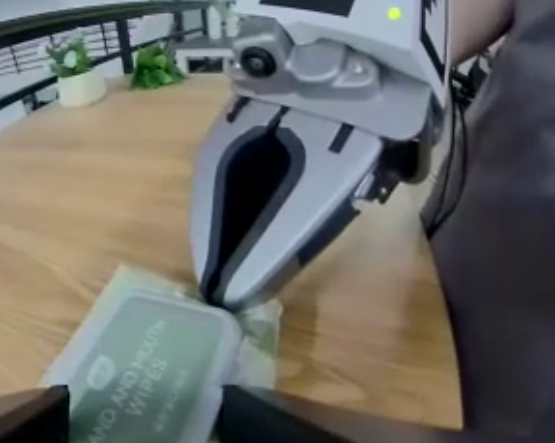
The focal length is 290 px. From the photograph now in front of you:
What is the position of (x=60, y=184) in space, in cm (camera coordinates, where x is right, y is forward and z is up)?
(-27.0, 30.4, 5.5)

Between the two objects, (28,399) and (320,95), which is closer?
(28,399)

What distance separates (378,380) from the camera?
189 millimetres

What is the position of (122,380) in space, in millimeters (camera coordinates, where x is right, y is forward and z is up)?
(-54, 92, -62)

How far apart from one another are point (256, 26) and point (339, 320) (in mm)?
192

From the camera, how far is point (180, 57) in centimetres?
152.4

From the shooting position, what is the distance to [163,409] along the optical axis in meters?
0.09

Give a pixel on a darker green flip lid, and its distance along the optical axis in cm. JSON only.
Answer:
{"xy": [163, 353], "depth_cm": 10.5}

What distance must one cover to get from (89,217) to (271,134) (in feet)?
0.73

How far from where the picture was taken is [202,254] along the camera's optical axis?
0.15m

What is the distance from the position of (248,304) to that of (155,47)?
79.2 centimetres

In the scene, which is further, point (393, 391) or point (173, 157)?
point (173, 157)

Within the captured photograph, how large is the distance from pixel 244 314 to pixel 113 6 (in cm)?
146.9

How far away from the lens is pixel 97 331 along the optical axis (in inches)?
4.18

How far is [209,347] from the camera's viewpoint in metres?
0.11

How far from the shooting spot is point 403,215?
0.34 m

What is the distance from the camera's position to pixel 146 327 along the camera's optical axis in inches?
4.44

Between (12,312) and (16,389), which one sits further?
(12,312)
